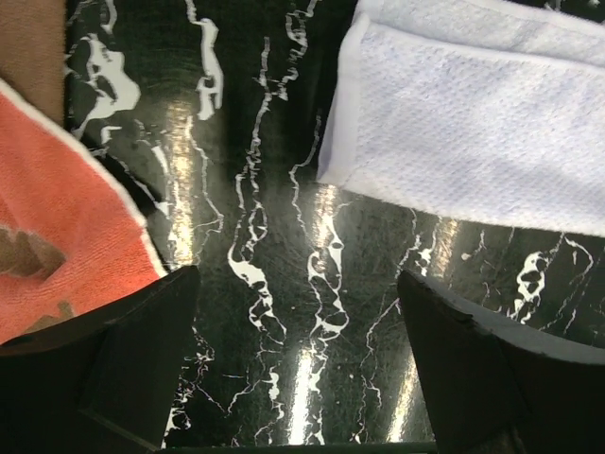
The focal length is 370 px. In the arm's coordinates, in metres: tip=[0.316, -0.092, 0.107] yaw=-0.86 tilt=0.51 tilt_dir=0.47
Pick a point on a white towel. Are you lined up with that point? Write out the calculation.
White towel: pixel (471, 132)
Where the gripper would land: (281, 205)
Offset right in the image ≈ 0.119 m
Offset up in the image ≈ 0.046 m
Image right, in the arm's axes = (cos(yaw), sin(yaw)) = (cos(-0.86), sin(-0.86)) = (0.652, -0.758)
Image up, in the arm's axes = (-sin(yaw), cos(yaw)) = (0.758, 0.652)
Move = offset right × image right + offset up × image up = 0.119 × (0.652, -0.758) + 0.046 × (0.758, 0.652) = (0.112, -0.060) m
New position = tip + move = (0.316, -0.092) + (0.112, -0.060) = (0.428, -0.152) m
Length of the move = √(0.112² + (-0.060)²) = 0.127 m
Lined up (within 0.02 m)? 0.127 ≥ 0.02, so no
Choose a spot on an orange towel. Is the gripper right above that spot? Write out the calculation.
Orange towel: pixel (77, 248)
Where the gripper would land: (281, 205)
Offset right in the image ≈ -0.117 m
Offset up in the image ≈ -0.013 m
Image right, in the arm's axes = (cos(yaw), sin(yaw)) = (cos(-0.86), sin(-0.86)) = (0.652, -0.758)
Image up, in the arm's axes = (-sin(yaw), cos(yaw)) = (0.758, 0.652)
Move = offset right × image right + offset up × image up = -0.117 × (0.652, -0.758) + (-0.013) × (0.758, 0.652) = (-0.086, 0.080) m
New position = tip + move = (0.316, -0.092) + (-0.086, 0.080) = (0.230, -0.012) m
Length of the move = √((-0.086)² + 0.080²) = 0.117 m
Lined up (within 0.02 m)? 0.117 ≥ 0.02, so no
